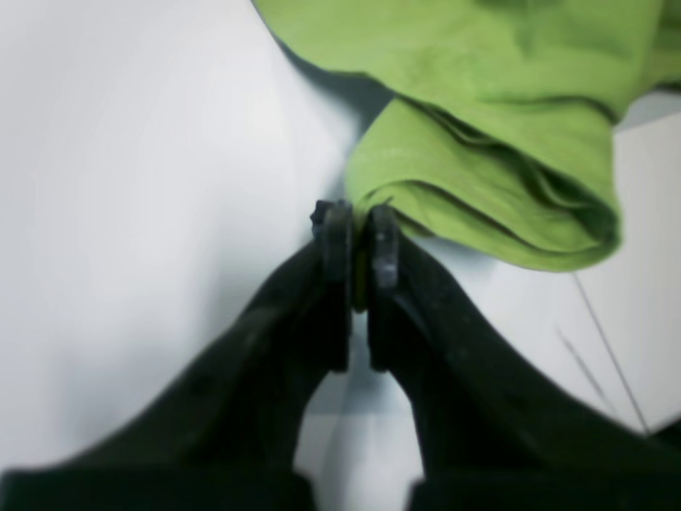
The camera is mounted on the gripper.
Query: How far away from the viewer does the spot at pixel x=653, y=136 sit, in cm?
Result: 21.8 cm
Query: Looking at this photo, what's the depth of the spot at pixel x=489, y=350, in cm?
Result: 6.5 cm
Query: Of the spot at pixel x=159, y=447 and the spot at pixel x=654, y=231, which sits deeper in the scene?
Result: the spot at pixel x=654, y=231
Query: Tell me the distance from the camera to the spot at pixel x=665, y=98. I need it in cm.
Result: 21.9 cm
